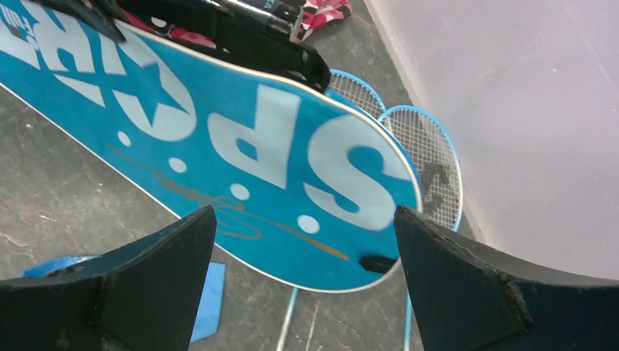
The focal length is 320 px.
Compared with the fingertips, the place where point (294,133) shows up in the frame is higher.
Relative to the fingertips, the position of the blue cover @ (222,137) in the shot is higher.
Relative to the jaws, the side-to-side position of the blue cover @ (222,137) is 6.7 cm left.
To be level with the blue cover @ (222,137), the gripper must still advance 10.2 cm.
